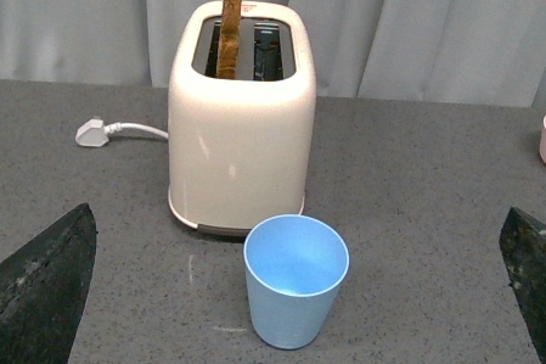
The forward offset of the toaster from the gripper's fingertips along the tool axis is 11 inches.
